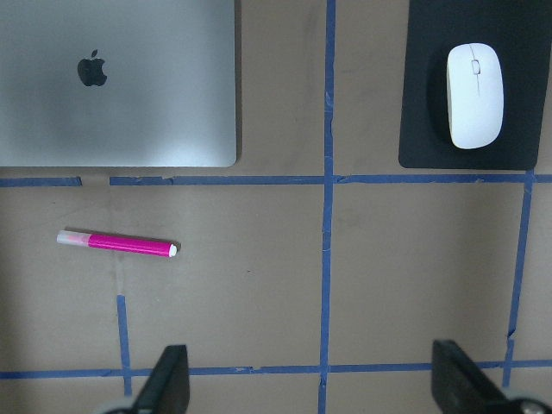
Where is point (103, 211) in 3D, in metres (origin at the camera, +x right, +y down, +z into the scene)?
(-0.202, 0.005, 0.467)

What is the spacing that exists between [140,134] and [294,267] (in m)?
0.23

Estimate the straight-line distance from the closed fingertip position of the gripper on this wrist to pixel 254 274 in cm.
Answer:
32.8

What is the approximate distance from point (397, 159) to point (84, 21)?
1.220 ft

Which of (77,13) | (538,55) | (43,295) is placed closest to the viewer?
(77,13)

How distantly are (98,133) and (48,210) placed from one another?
112 millimetres

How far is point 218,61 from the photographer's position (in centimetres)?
43.4

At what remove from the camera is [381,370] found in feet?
1.68

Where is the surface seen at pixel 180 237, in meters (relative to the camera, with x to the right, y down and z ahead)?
(-0.115, 0.036, 0.475)

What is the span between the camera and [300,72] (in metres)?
0.44

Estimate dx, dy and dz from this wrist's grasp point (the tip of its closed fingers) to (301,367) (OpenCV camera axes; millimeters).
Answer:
(18, 146, 348)

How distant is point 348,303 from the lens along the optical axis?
0.49m

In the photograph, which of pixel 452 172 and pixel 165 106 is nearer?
pixel 165 106

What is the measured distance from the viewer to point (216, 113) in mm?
443

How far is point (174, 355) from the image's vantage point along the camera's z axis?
0.444ft

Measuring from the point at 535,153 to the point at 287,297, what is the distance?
0.34 metres

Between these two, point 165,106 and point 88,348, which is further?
point 88,348

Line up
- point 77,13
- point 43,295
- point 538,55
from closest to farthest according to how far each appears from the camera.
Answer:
1. point 77,13
2. point 538,55
3. point 43,295

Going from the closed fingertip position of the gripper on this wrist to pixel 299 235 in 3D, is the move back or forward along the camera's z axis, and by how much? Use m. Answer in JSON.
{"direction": "forward", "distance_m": 0.318}

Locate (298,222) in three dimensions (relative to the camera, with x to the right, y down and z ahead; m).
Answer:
(0.025, 0.018, 0.475)

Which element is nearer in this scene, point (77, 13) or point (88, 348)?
point (77, 13)

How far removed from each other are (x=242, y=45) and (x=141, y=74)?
0.373 feet

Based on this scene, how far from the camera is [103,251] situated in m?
0.47

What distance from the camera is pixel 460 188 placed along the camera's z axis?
1.554ft

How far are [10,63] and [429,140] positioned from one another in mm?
469

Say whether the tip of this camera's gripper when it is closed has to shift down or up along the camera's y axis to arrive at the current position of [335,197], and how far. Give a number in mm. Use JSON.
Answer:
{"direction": "up", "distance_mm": 69}

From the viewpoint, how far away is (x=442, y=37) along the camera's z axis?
443mm
